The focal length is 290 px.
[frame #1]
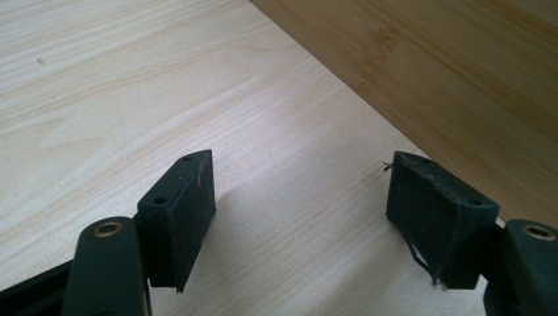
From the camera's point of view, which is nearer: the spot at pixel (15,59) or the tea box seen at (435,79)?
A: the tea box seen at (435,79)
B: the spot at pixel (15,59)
A
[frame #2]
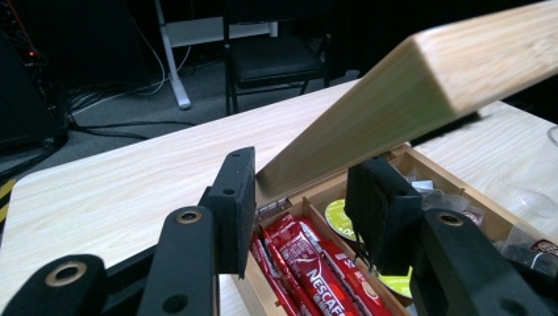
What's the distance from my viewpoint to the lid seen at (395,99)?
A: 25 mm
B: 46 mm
B
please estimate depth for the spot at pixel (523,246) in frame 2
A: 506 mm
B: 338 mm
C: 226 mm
C
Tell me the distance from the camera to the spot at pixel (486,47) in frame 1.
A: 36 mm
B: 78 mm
B
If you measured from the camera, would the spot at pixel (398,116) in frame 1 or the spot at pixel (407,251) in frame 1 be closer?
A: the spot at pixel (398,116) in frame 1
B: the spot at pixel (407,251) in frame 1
B
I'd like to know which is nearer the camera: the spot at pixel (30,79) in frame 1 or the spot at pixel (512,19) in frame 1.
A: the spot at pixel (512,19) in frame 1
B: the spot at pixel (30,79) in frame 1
A
